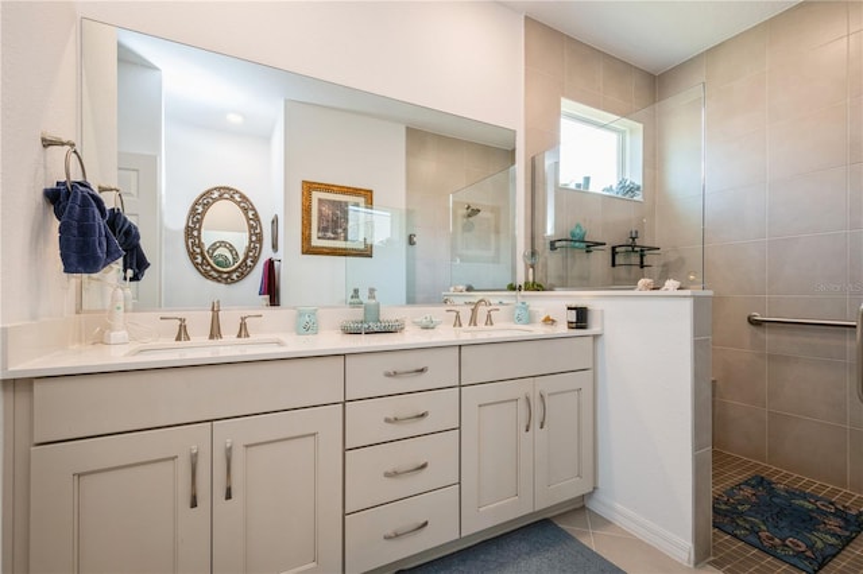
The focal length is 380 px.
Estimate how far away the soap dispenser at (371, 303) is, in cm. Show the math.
Opposite edges: (371, 287), (371, 323)
Real size: about 17.2 cm
Apparent size = 323 - 287 = 36 px
Depth = focal length * real size / apparent size = 380 * 17.2 / 36 = 181.6 cm
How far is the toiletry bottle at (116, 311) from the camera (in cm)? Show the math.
Opposite edges: (116, 285), (116, 344)
Real size: about 20.6 cm
Apparent size = 344 - 285 = 59 px
Depth = focal length * real size / apparent size = 380 * 20.6 / 59 = 132.7 cm
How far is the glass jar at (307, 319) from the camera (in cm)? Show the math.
Opposite edges: (307, 307), (307, 335)
Real size: about 12.1 cm
Apparent size = 335 - 307 = 28 px
Depth = focal length * real size / apparent size = 380 * 12.1 / 28 = 164.2 cm
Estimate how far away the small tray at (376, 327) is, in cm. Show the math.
Opposite edges: (340, 327), (404, 326)
Real size: about 28.4 cm
Apparent size = sqrt((404 - 340)^2 + (327 - 326)^2) = 64 px
Depth = focal length * real size / apparent size = 380 * 28.4 / 64 = 168.6 cm
